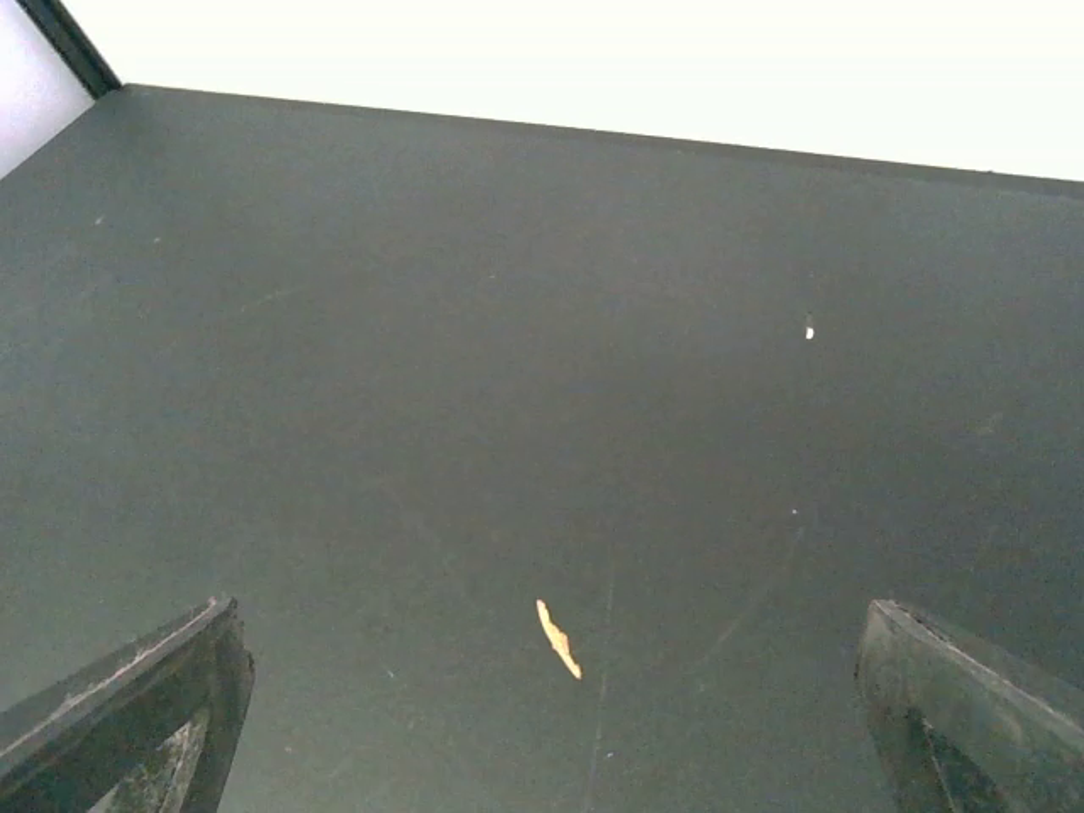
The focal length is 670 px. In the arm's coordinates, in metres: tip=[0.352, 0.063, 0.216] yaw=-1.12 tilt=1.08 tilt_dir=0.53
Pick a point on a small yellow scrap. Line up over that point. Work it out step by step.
Small yellow scrap: pixel (559, 639)
Where the gripper would land: (634, 794)
Offset right in the picture ≈ -0.029 m
Offset up in the picture ≈ 0.063 m
Picture right, in the arm's axes = (cos(yaw), sin(yaw)) = (cos(-1.12), sin(-1.12)) = (0.436, -0.900)
Picture up, in the arm's axes = (-sin(yaw), cos(yaw)) = (0.900, 0.436)
Move = offset right × picture right + offset up × picture up = -0.029 × (0.436, -0.900) + 0.063 × (0.900, 0.436) = (0.044, 0.054) m
Goal = tip + move = (0.352, 0.063) + (0.044, 0.054) = (0.396, 0.117) m
Length of the move = √(0.044² + 0.054²) = 0.070 m
Lined up before moving (within 0.02 m)? 0.070 ≥ 0.02, so no
